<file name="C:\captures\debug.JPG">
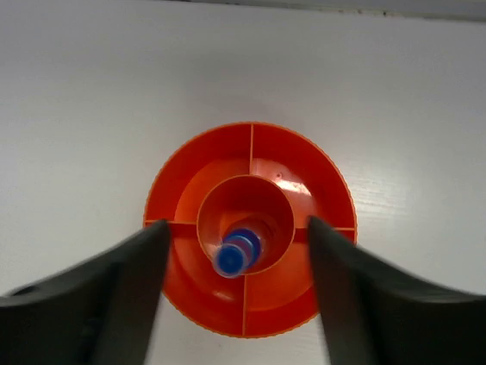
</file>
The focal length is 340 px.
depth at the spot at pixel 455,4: 0.353 meters
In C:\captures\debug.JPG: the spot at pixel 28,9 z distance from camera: 0.383 meters
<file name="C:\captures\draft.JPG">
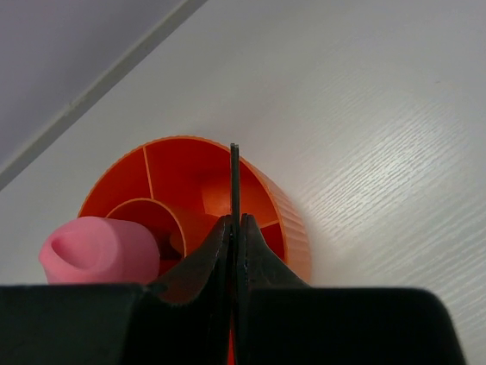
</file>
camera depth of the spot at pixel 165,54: 0.357 meters
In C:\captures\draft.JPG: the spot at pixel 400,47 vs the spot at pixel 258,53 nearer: The spot at pixel 400,47
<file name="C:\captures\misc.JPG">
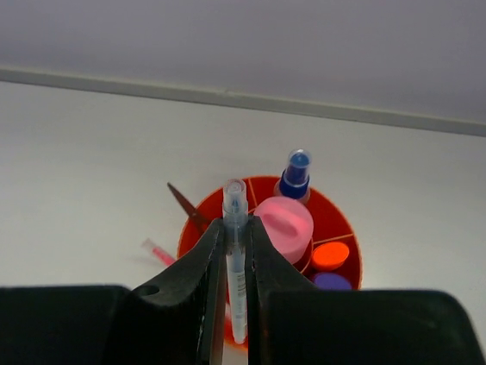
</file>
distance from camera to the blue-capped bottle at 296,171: 0.247 meters
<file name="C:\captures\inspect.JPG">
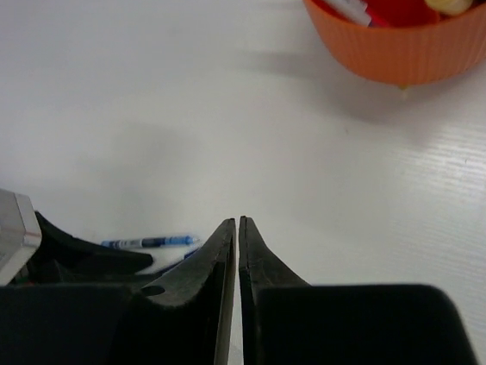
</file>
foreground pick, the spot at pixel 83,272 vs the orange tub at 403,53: The orange tub at 403,53
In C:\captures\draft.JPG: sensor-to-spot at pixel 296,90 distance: 0.290 meters
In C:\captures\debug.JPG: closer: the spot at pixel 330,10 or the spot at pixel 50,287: The spot at pixel 50,287
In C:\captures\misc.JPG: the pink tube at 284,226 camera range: 0.218 meters
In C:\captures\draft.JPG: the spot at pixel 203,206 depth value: 0.268 meters
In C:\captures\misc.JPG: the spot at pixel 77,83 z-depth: 0.522 meters
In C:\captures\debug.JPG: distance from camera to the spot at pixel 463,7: 0.351 meters
